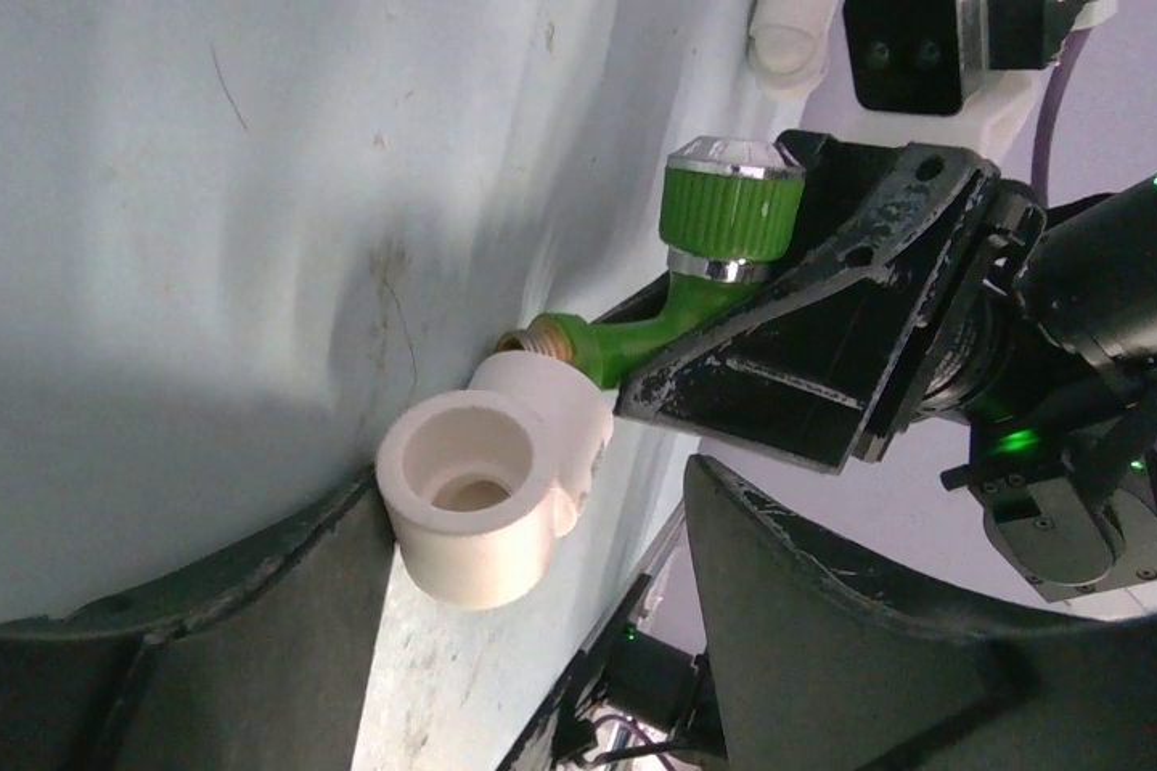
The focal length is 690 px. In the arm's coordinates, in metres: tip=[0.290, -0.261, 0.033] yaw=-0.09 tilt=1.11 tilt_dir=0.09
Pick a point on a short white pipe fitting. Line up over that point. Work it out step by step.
Short white pipe fitting: at (492, 450)
Spot straight below the gripper: (514, 463)
Error right in the image ≈ -0.005 m
Error up in the image ≈ 0.007 m
Image right, in the arm's axes = (cos(yaw), sin(yaw)) = (cos(-0.09), sin(-0.09)) = (0.996, -0.090)
Image up, in the arm's axes = (-sin(yaw), cos(yaw)) = (0.090, 0.996)
Move = error right * image right + error up * image up = -0.005 * (0.996, -0.090) + 0.007 * (0.090, 0.996) = (-0.004, 0.007) m
Target = tip + move = (0.290, -0.261) + (-0.004, 0.007) = (0.286, -0.254) m
Length of the move = sqrt((-0.004)^2 + 0.007^2) = 0.008 m
Lined up already (within 0.02 m)? 0.008 < 0.02, so yes
